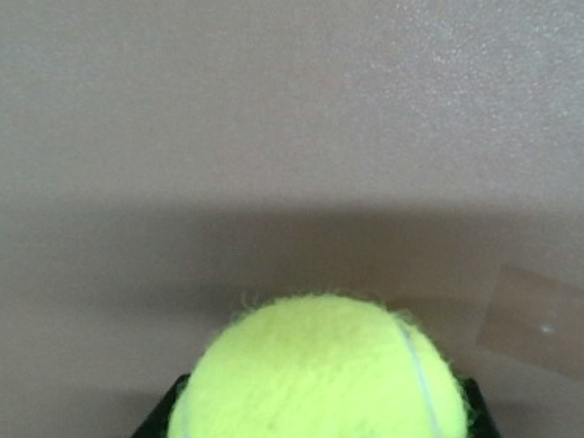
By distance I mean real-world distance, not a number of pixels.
Euclidean the spot at [365, 255]–the spot at [127, 152]	7.1 cm
the tennis ball at [323, 409] camera range	11.2 cm
which nearer the spot at [429, 11] or the spot at [127, 152]	the spot at [429, 11]
the spot at [365, 255] depth (from camera)	16.0 cm
the spot at [198, 147] distance to camera	16.8 cm
